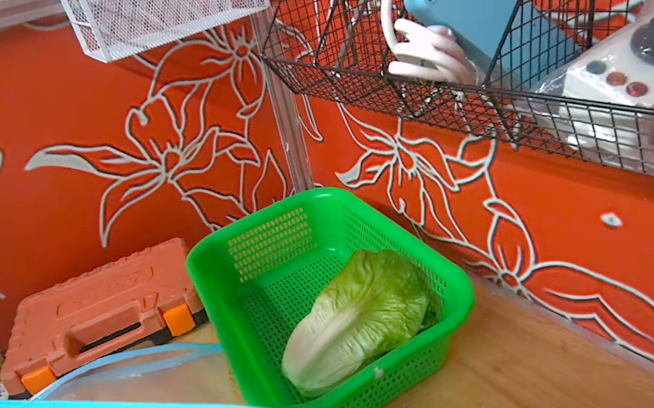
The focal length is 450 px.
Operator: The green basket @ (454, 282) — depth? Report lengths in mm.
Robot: It's about 497 millimetres away.
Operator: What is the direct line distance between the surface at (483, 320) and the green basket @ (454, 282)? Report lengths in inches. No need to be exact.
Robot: ~4 inches
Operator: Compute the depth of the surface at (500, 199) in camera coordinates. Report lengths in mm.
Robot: Depth: 583 millimetres.
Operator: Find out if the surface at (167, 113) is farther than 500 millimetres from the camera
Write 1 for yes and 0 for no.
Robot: 1
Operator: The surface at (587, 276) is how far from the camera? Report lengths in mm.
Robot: The camera is 515 millimetres from the surface at (587, 276).
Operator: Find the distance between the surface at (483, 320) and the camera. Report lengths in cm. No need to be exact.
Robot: Roughly 56 centimetres from the viewpoint.
